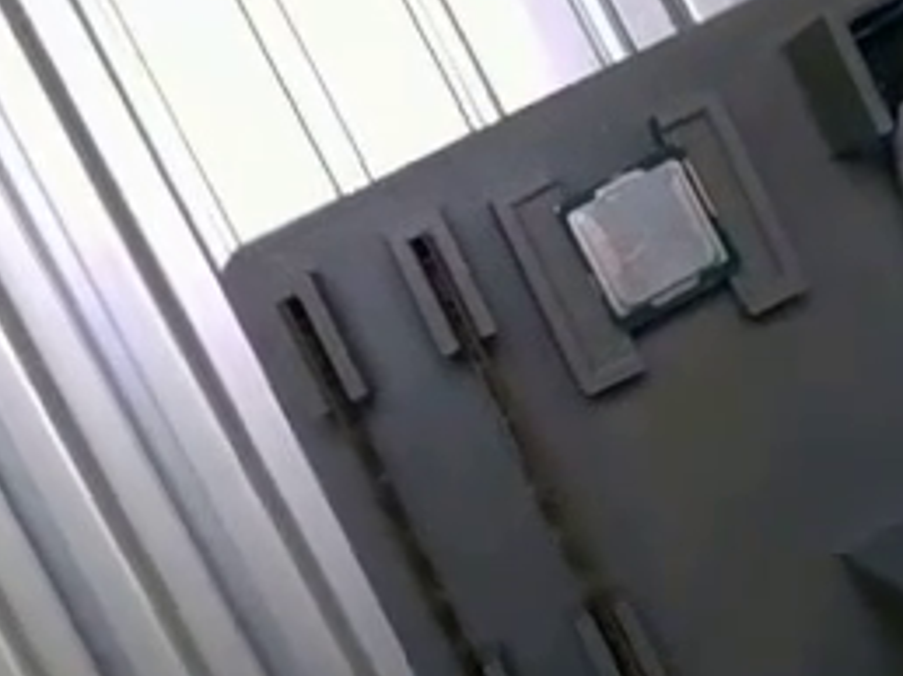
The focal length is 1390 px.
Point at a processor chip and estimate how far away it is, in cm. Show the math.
Pixel: (645, 229)
Edge pixels: (618, 176), (681, 301)
Size in the image = √((681 - 618)² + (301 - 176)²) = 140 px
Actual size ≈ 3.6 cm
Depth = focal length · actual size / size in the image = 1390 · 3.6 / 140 = 35.7 cm
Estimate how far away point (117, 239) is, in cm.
36.8
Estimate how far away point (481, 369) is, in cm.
35.9
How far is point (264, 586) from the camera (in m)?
0.373
